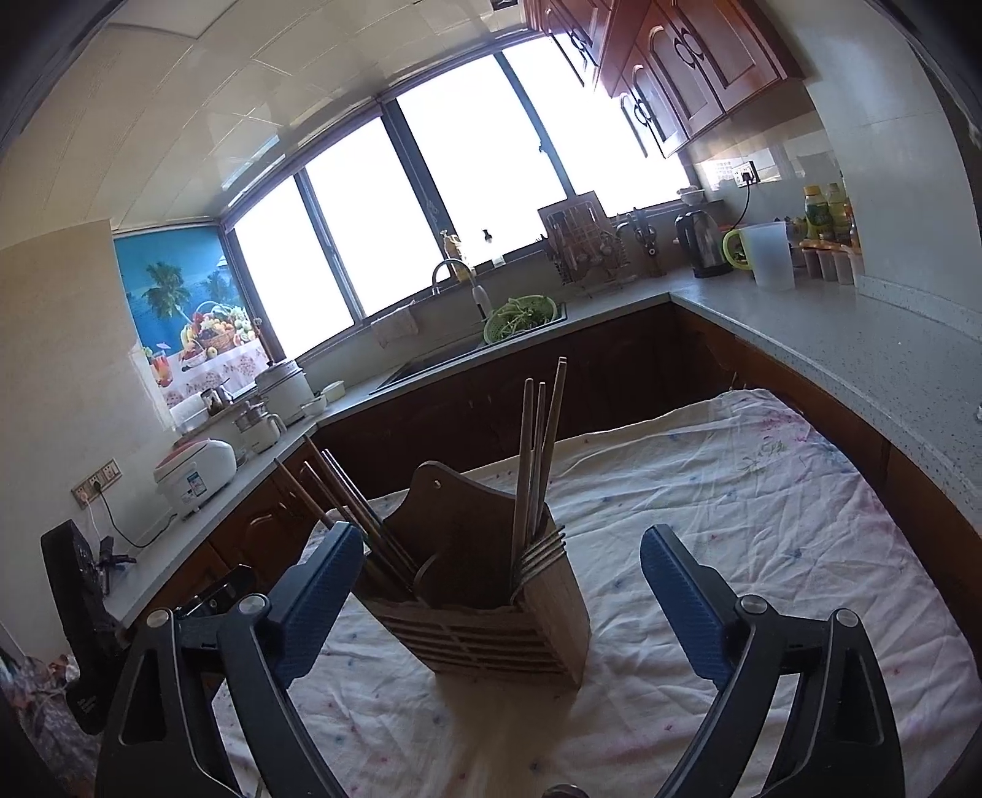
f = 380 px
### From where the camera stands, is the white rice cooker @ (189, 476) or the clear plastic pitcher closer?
the clear plastic pitcher

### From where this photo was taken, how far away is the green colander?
1416 mm

